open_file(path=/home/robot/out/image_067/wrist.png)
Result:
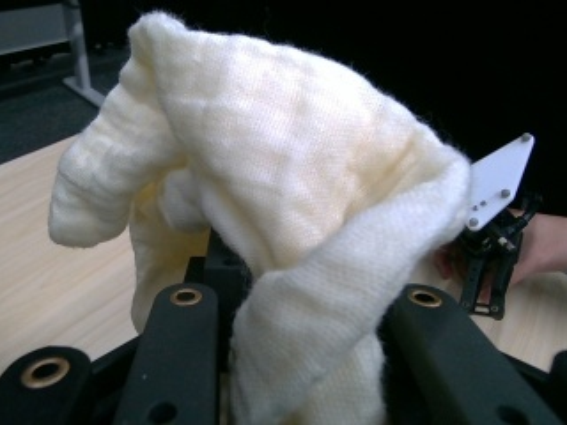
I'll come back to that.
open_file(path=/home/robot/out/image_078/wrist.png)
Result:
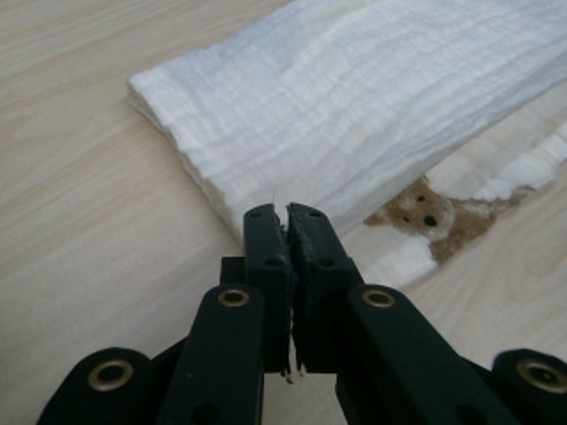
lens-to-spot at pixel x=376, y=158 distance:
16.8 cm
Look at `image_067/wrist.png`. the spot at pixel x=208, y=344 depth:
6.2 cm
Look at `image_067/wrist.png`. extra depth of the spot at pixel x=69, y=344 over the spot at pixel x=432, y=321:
22.0 cm
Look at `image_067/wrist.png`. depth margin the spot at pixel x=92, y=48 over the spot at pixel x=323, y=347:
197.5 cm
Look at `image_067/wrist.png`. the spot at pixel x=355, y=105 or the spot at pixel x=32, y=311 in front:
the spot at pixel x=355, y=105
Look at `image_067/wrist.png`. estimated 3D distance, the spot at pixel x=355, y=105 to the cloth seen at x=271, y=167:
2.0 cm
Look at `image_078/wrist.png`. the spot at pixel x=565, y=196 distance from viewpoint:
17.3 cm
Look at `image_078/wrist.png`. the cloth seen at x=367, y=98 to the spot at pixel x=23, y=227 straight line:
15.8 cm
